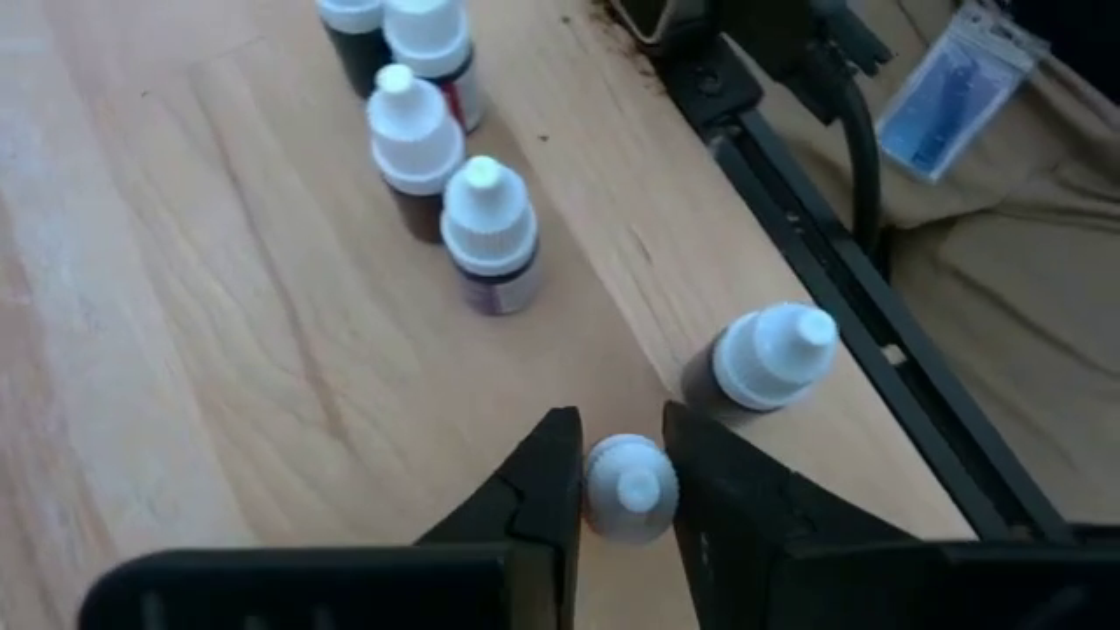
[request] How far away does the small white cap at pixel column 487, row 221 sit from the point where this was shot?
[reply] 9.7 centimetres
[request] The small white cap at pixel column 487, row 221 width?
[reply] 1.6 centimetres
